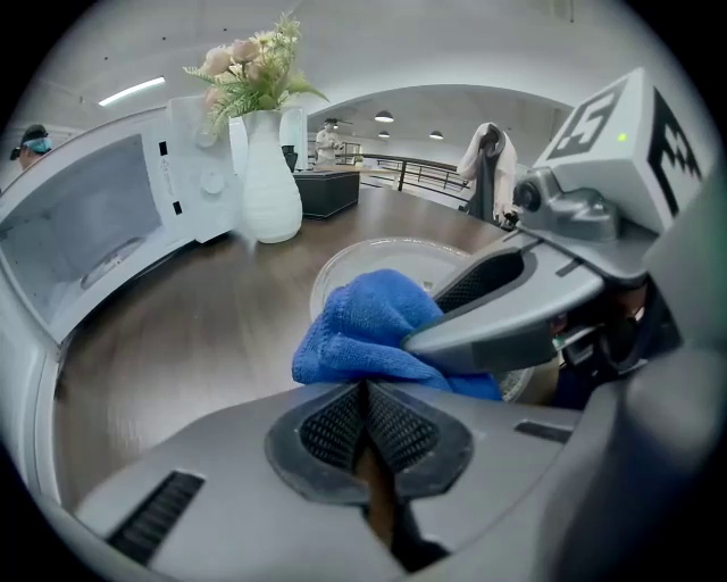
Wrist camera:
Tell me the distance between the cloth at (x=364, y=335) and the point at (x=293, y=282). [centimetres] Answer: 13.6 centimetres.
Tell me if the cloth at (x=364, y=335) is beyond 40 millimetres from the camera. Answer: Yes.
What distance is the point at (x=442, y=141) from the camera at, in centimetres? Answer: 329.8 centimetres.
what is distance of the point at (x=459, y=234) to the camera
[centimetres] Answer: 37.0 centimetres.
